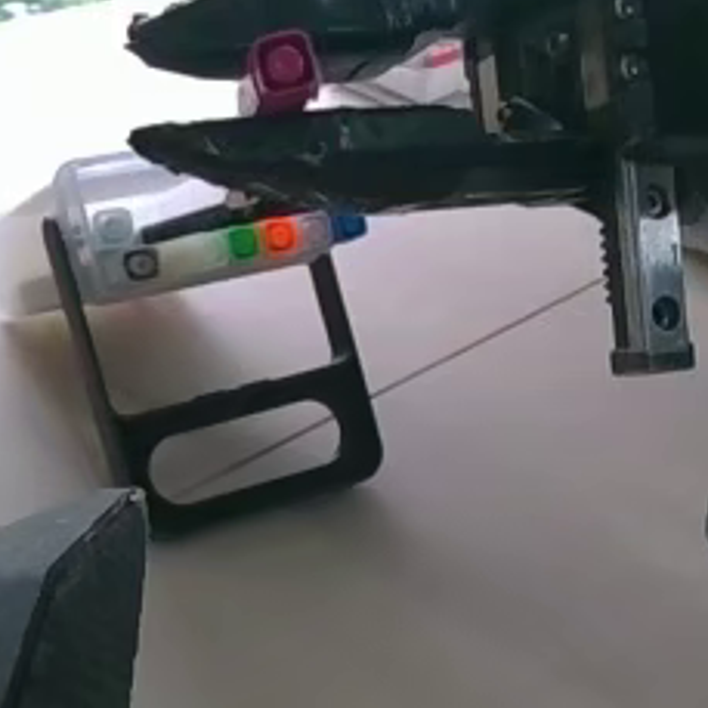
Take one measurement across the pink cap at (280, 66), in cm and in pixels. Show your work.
Actual size ≈ 1.4 cm
Edges: (275, 32), (288, 111)
Apparent size = √((288 − 275)² + (111 − 32)²) = 80 px
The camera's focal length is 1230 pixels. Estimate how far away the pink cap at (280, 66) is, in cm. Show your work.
Distance from the camera = focal length × actual size ÷ apparent size = 1230 × 1.4 ÷ 80 = 21.5 cm
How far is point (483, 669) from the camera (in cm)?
29.1
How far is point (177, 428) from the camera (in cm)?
33.6
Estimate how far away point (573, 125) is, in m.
0.221
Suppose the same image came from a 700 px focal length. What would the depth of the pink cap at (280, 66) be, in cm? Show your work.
Distance from the camera = focal length × actual size ÷ apparent size = 700 × 1.4 ÷ 80 = 12.2 cm
